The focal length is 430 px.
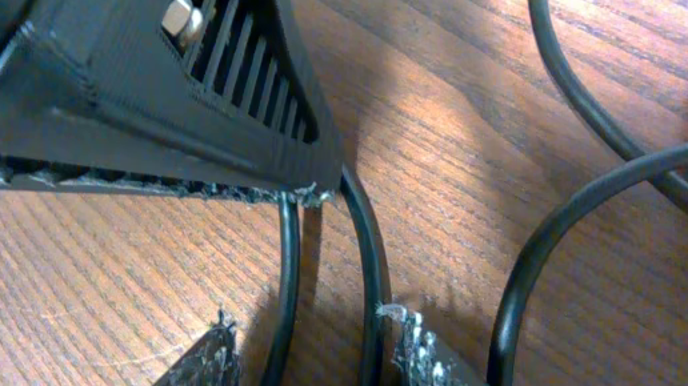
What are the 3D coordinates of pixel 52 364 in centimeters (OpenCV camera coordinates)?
(-7.4, 4.4, 10.2)

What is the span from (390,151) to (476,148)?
0.073 ft

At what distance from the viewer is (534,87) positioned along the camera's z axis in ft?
0.40

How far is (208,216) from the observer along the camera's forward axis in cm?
11.5

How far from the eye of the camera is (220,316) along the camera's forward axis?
0.335 ft

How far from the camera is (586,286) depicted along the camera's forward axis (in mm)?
100

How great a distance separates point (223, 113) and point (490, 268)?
0.07 m

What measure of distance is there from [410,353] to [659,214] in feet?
0.22

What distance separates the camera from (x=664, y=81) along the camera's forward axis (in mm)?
119

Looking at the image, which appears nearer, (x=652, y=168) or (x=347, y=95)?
(x=652, y=168)

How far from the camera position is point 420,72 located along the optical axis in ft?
0.42

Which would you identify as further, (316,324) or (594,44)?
(594,44)

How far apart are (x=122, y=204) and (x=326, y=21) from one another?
8.4 cm

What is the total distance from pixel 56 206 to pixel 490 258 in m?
0.12

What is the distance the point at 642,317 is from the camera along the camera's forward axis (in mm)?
96

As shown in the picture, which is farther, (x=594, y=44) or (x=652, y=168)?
(x=594, y=44)

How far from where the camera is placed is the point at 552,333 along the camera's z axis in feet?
0.32

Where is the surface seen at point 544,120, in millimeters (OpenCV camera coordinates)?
(52, -19, 118)

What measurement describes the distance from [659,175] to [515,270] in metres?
0.04

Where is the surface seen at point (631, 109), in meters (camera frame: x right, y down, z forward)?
(0.073, -0.021, 0.117)

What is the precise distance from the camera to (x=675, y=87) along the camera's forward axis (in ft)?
0.39
